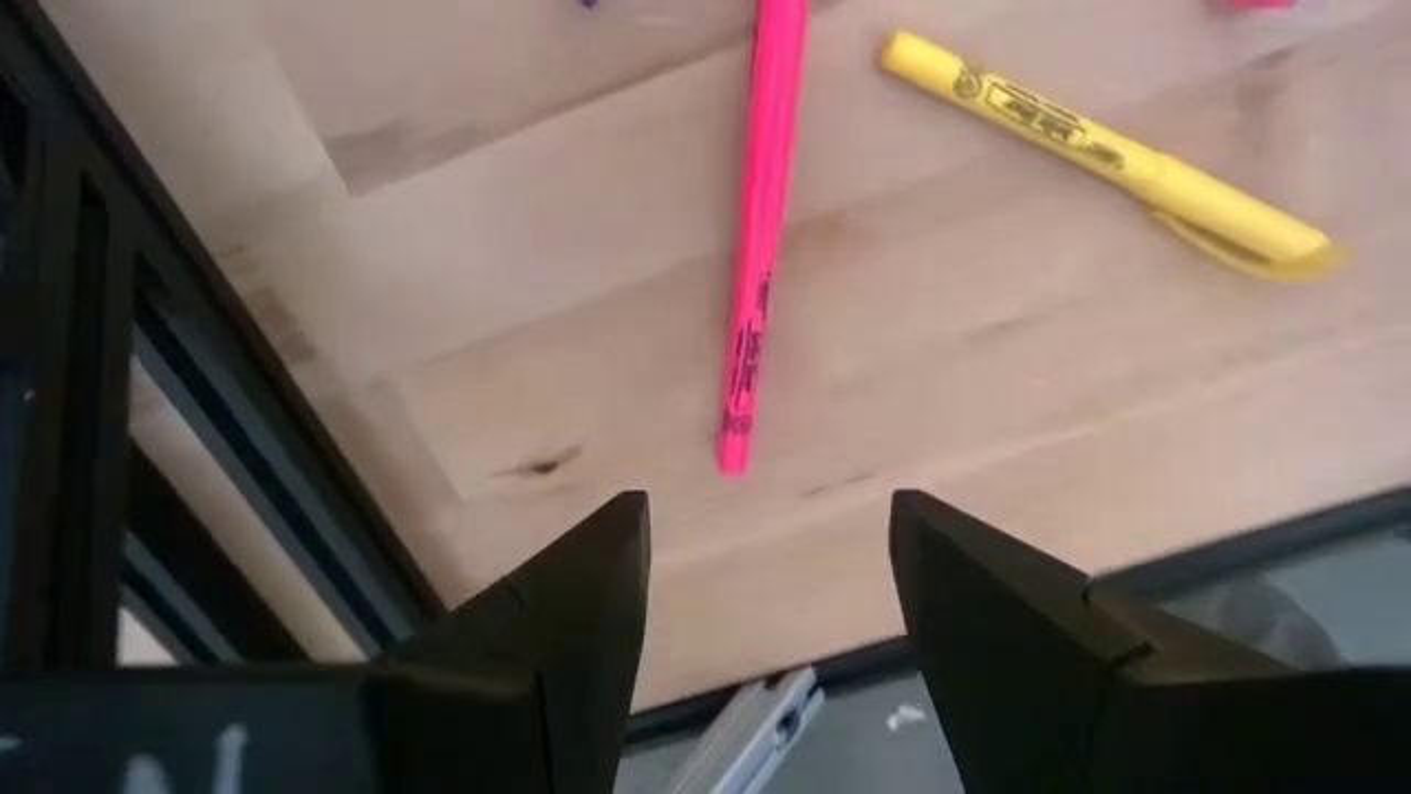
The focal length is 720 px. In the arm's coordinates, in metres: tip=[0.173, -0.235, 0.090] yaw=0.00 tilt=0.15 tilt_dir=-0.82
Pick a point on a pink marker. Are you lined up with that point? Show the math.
Pink marker: pixel (752, 221)
Spot straight below the gripper: (713, 315)
Gap right in the picture ≈ 0.010 m
Gap up in the picture ≈ 0.026 m
Picture right, in the arm's axes = (cos(yaw), sin(yaw)) = (cos(0.00), sin(0.00)) = (1.000, 0.000)
Picture up, in the arm's axes = (-sin(yaw), cos(yaw)) = (0.000, 1.000)
Move = gap right * picture right + gap up * picture up = 0.010 * (1.000, 0.000) + 0.026 * (0.000, 1.000) = (0.010, 0.026) m
Goal = tip + move = (0.173, -0.235) + (0.010, 0.026) = (0.183, -0.209) m
Length of the move = sqrt(0.010^2 + 0.026^2) = 0.028 m
Lined up (within 0.02 m)? 0.028 >= 0.02, so no
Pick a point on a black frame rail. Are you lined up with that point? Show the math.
Black frame rail: pixel (199, 378)
Spot straight below the gripper: (713, 315)
Gap right in the picture ≈ -0.136 m
Gap up in the picture ≈ -0.010 m
Picture right, in the arm's axes = (cos(yaw), sin(yaw)) = (cos(0.00), sin(0.00)) = (1.000, 0.000)
Picture up, in the arm's axes = (-sin(yaw), cos(yaw)) = (0.000, 1.000)
Move = gap right * picture right + gap up * picture up = -0.136 * (1.000, 0.000) + (-0.010) * (0.000, 1.000) = (-0.136, -0.010) m
Goal = tip + move = (0.173, -0.235) + (-0.136, -0.010) = (0.037, -0.245) m
Length of the move = sqrt((-0.136)^2 + (-0.010)^2) = 0.136 m
Lined up (within 0.02 m)? 0.136 >= 0.02, so no
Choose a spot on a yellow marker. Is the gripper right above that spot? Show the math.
Yellow marker: pixel (1103, 153)
Spot straight below the gripper: (713, 315)
Gap right in the picture ≈ 0.096 m
Gap up in the picture ≈ 0.043 m
Picture right, in the arm's axes = (cos(yaw), sin(yaw)) = (cos(0.00), sin(0.00)) = (1.000, 0.000)
Picture up, in the arm's axes = (-sin(yaw), cos(yaw)) = (0.000, 1.000)
Move = gap right * picture right + gap up * picture up = 0.096 * (1.000, 0.000) + 0.043 * (0.000, 1.000) = (0.096, 0.043) m
Goal = tip + move = (0.173, -0.235) + (0.096, 0.043) = (0.269, -0.192) m
Length of the move = sqrt(0.096^2 + 0.043^2) = 0.105 m
Lined up (within 0.02 m)? 0.105 >= 0.02, so no
